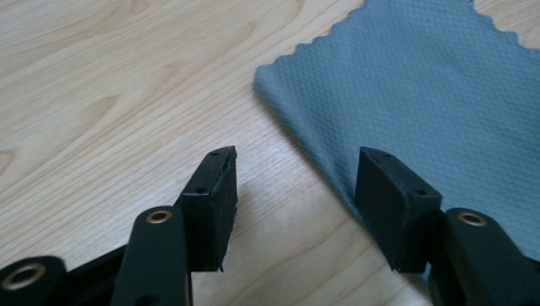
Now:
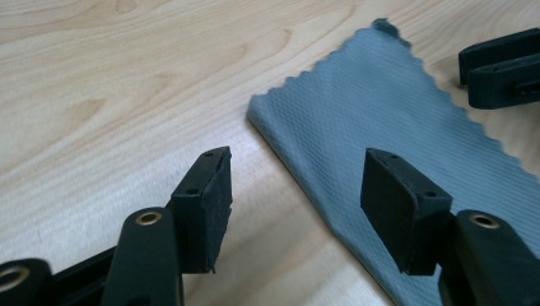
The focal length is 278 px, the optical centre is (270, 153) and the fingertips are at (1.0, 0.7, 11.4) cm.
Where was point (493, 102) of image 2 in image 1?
out of view
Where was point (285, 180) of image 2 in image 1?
[296, 157]
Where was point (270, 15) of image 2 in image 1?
out of view
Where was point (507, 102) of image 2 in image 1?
out of view
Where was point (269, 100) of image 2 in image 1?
[276, 70]
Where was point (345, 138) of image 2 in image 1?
[369, 104]
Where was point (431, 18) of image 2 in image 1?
out of view
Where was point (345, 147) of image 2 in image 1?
[369, 114]
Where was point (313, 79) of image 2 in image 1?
[329, 44]
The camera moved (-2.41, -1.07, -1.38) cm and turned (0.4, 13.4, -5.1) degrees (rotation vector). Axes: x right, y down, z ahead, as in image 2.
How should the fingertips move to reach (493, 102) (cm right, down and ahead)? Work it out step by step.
Match in image 1: out of view, so can't triangulate
Depth by eye ≈ 15.3 cm
Right of the camera ≈ 12.5 cm
Down from the camera ≈ -2.8 cm
From the fingertips = (right, down, depth) - fingertips = (12.5, -2.8, 15.3) - (1.0, 0.7, 11.4) = (11.5, -3.5, 3.9) cm
Would the fingertips close on that exact spot? no
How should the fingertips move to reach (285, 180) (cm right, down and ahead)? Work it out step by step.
Match in image 1: (296, 157)
Lens distortion: small
With the camera's turn undone = (296, 157) rotated by (-0.4, -13.4, 5.1) degrees = (230, 158)
Parallax in x = 230 - 285 = -55 px
Pixels from centre = 230 - 270 = -40 px
Depth = (focal length · move right - pixels from centre · move ahead) / parallax = (278 · (-2.41) - (-40) · (-1.38)) / (-55) = (-669.98 - 55.2) / (-55) = -725.18 / (-55) = 13.2 cm
Right of the camera = (x - centre x) · depth / focal length = (285 - 270) · 13.2 / 278 = 0.7 cm
Down from the camera = (y - centre y) · depth / focal length = (180 - 153) · 13.2 / 278 = 1.3 cm
From the fingertips = (right, down, depth) - fingertips = (0.7, 1.3, 13.2) - (1.0, 0.7, 11.4) = (-0.3, 0.6, 1.8) cm
Would the fingertips close on that exact spot? no
